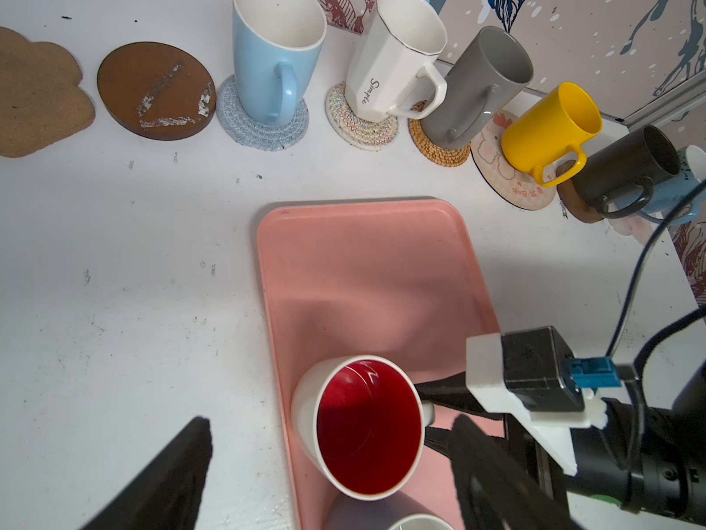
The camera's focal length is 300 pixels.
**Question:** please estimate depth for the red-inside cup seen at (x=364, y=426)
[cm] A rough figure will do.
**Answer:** 28

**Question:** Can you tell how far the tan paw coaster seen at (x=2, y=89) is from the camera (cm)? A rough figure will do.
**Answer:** 24

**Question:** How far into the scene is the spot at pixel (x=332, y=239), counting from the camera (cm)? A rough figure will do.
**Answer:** 33

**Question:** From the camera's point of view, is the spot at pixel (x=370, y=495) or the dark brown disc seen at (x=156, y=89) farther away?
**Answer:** dark brown disc seen at (x=156, y=89)

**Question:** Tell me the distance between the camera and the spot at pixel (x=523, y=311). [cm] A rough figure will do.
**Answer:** 42

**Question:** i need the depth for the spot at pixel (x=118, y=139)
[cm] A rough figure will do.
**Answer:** 27

